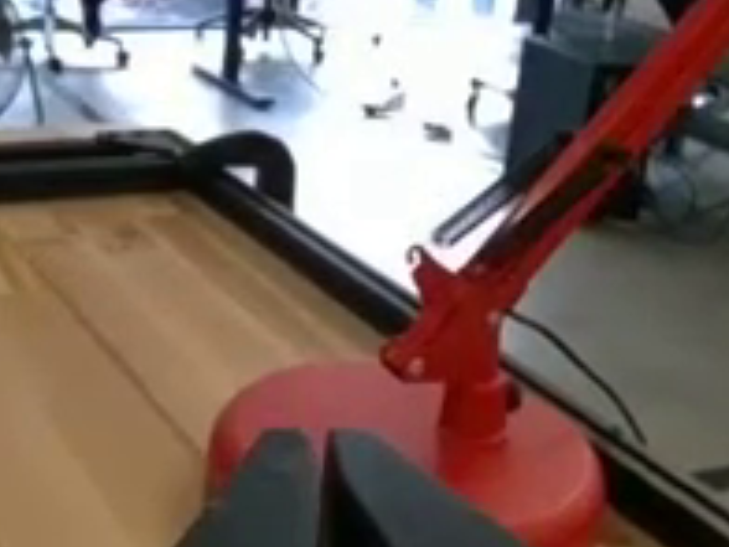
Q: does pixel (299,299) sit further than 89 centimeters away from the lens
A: Nope
